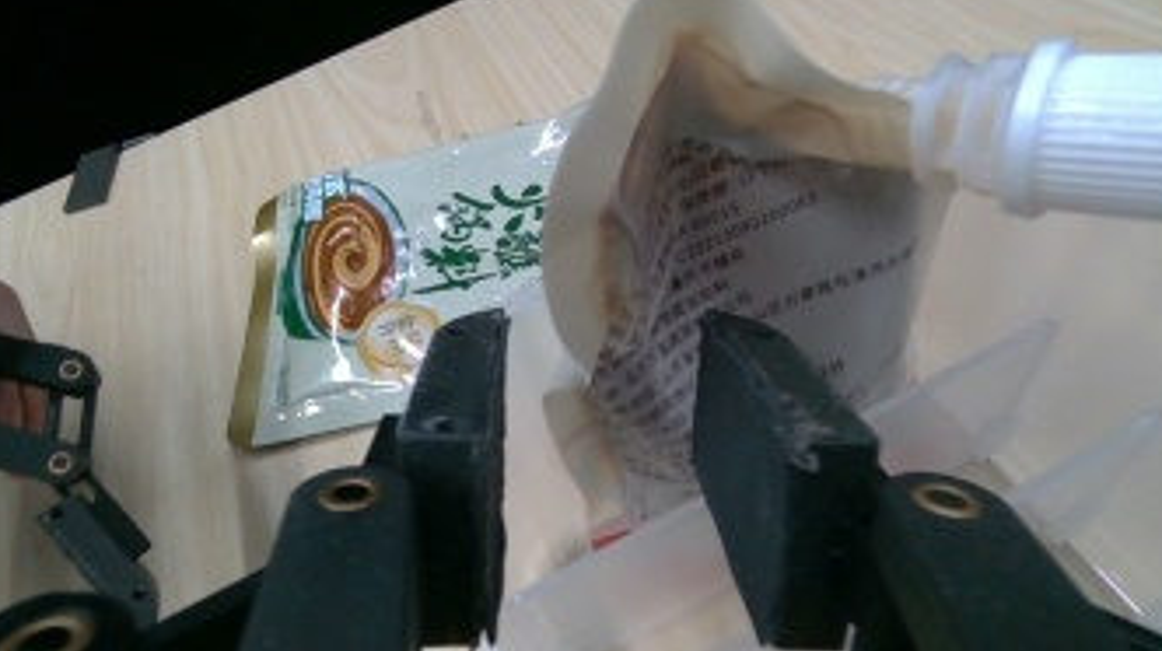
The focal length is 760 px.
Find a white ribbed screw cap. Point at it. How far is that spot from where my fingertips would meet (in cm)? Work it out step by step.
Where the fingertips would meet: pixel (588, 359), depth ~ 11.2 cm
White ribbed screw cap: pixel (1125, 113), depth ~ 8.4 cm
Ahead = object depth - fingertip depth = 8.4 - 11.2 = -2.8 cm
Right of the fingertips ~ 5.8 cm
Down from the fingertips ~ -2.9 cm
Straight-line distance = sqrt(ahead**2 + right**2 + down**2) = sqrt((-2.8)**2 + 5.8**2 + (-2.9)**2) = 7.1 cm
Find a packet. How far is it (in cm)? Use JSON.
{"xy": [397, 239], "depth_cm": 28.4}
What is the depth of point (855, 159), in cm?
11.0
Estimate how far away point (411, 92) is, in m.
0.364
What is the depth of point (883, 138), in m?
0.105
